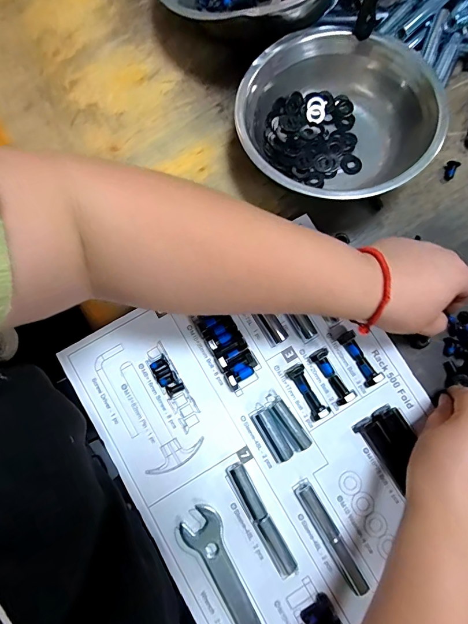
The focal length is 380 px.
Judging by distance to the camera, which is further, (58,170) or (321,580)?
(321,580)

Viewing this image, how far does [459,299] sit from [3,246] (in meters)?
0.35

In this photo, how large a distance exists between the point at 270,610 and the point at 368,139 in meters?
0.46

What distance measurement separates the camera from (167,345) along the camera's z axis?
0.36 m

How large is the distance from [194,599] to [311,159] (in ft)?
1.40

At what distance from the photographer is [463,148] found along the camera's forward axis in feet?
1.33

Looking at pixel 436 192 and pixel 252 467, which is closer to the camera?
pixel 252 467

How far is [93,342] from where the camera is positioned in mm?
355

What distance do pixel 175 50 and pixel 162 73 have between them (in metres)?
0.03

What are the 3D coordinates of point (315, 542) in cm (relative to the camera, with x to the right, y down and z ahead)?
(7.2, 20.5, 33.4)

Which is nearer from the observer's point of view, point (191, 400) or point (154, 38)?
point (191, 400)

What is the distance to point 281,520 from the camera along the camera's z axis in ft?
1.09

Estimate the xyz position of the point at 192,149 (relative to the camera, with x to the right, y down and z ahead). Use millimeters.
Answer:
(-45, -173, 400)

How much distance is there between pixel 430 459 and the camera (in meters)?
0.28

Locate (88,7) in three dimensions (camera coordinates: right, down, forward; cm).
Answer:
(-16.7, -34.8, 42.9)

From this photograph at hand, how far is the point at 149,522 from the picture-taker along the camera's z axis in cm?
33.1

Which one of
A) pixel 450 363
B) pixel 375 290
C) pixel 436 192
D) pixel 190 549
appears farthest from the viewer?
pixel 436 192

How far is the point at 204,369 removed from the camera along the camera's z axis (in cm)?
35.5

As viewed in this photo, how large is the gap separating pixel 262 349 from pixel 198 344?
2.40 inches

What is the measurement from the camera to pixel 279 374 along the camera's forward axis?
1.168 feet

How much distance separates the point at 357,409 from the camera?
1.152ft

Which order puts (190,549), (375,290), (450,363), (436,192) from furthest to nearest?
1. (436,192)
2. (450,363)
3. (190,549)
4. (375,290)

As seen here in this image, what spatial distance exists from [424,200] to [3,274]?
1.278ft
